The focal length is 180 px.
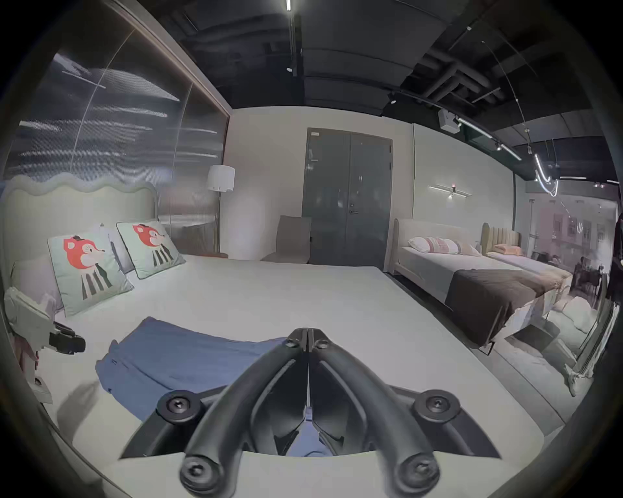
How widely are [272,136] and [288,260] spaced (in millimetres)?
2135

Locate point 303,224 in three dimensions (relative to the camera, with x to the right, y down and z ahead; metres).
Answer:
(-0.089, -0.281, 2.012)

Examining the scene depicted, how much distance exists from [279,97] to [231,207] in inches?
82.60

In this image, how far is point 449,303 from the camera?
1413mm

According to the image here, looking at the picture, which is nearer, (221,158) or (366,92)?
(366,92)

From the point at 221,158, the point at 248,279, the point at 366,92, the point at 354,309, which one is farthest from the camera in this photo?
the point at 221,158

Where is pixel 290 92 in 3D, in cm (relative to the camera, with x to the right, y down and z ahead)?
(-36.4, -271.9, 241.2)

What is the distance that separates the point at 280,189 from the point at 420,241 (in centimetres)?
226.0

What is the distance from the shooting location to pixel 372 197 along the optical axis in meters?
2.82

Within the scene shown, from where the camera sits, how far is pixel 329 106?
2.45 meters

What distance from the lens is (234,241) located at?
2.81 m

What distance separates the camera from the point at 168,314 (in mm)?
515

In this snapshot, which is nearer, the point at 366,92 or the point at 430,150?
the point at 366,92

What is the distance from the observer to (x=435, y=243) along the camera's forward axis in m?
2.37

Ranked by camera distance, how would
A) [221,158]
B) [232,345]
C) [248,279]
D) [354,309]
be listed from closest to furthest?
[232,345], [354,309], [248,279], [221,158]

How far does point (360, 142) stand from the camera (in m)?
2.63

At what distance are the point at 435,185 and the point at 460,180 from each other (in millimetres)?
737

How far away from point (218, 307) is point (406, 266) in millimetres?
2532

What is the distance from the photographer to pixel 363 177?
275.0 cm

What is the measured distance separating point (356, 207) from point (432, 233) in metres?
1.37

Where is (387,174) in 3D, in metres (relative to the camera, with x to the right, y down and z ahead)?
(1.262, -1.256, 2.744)

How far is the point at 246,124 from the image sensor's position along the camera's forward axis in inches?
99.04

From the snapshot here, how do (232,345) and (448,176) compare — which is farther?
(448,176)
